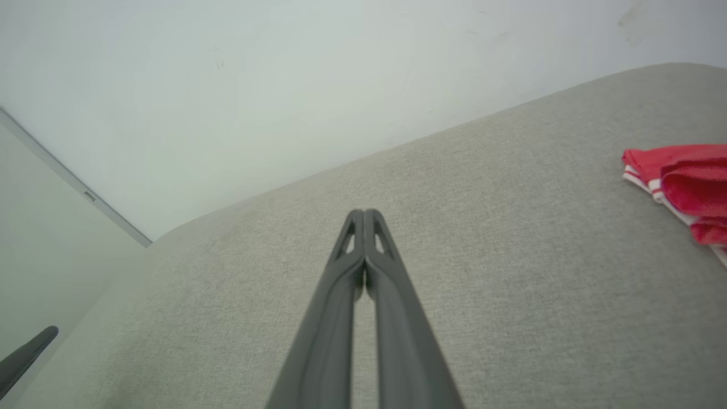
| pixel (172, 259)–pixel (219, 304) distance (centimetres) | 25 |
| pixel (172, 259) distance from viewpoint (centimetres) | 50 |
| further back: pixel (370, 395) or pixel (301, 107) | pixel (301, 107) |
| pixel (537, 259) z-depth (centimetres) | 21 |
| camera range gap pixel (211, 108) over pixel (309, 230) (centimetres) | 30 |
